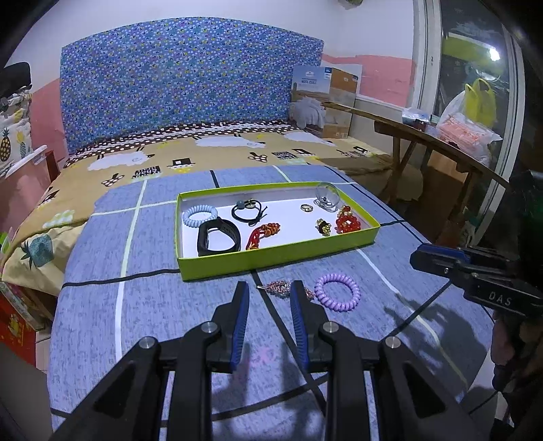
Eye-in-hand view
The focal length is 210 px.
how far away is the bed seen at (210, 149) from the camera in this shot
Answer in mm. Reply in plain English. The camera is separated from the bed seen at (210, 149) by 858 mm.
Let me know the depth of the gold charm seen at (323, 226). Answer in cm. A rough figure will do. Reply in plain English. Seen from the camera, the gold charm seen at (323, 226) lies at a depth of 30 cm.
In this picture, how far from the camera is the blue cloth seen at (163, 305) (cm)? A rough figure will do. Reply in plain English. Looking through the camera, the blue cloth seen at (163, 305) is about 18 cm away.
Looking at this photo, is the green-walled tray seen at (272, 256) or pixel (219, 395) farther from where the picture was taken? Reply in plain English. Looking at the green-walled tray seen at (272, 256) and pixel (219, 395), the one further back is the green-walled tray seen at (272, 256).
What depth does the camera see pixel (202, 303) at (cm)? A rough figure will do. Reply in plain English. In this image, the depth of pixel (202, 303) is roughly 19 cm.
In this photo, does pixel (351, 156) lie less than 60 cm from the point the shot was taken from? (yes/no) no
